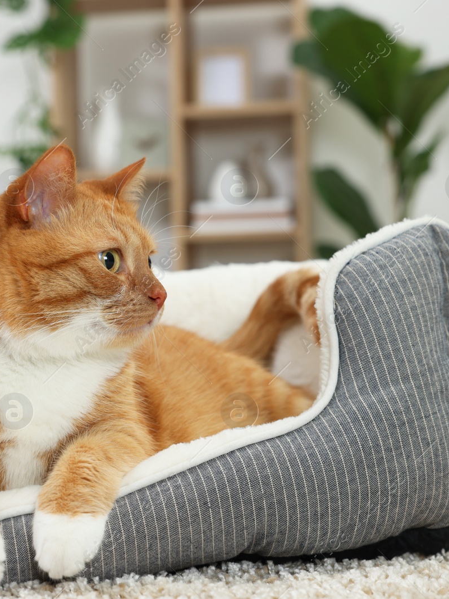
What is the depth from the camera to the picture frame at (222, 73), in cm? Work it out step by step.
Edges: (222, 48), (222, 106)
Actual span across the view ≈ 27.3 cm
Span in the image = 106 - 48 = 58 px
Focal length ≈ 700 px
Distance = focal length · actual span / span in the image = 700 · 27.3 / 58 = 329.5 cm
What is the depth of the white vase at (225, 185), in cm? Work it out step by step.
Edges: (228, 160), (228, 204)
Actual span across the view ≈ 19.8 cm
Span in the image = 204 - 160 = 44 px
Distance = focal length · actual span / span in the image = 700 · 19.8 / 44 = 315.0 cm
